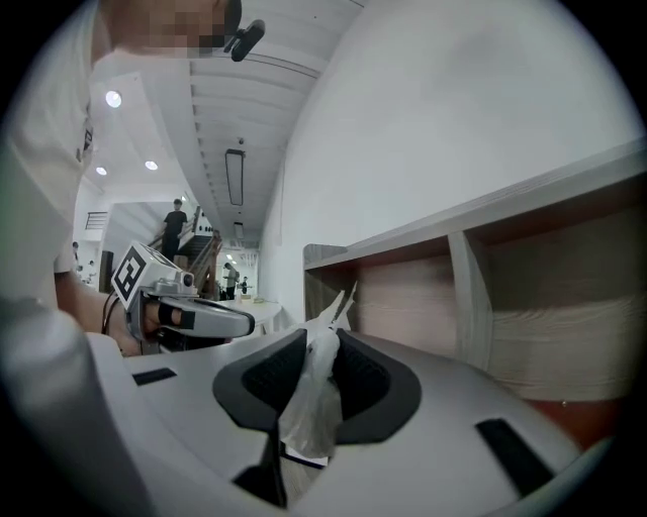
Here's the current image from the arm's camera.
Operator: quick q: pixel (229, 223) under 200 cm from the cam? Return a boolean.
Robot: false
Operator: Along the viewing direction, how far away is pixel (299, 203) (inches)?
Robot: About 35.6 in.
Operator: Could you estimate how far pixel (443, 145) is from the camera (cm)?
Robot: Pixel (443, 145) sits about 18.4 cm away.
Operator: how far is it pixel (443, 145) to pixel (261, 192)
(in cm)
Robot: That's roughly 286.4 cm.
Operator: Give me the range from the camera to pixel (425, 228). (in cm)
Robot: Approximately 11.2 cm.
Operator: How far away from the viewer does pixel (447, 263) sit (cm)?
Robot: Around 19.8 cm.
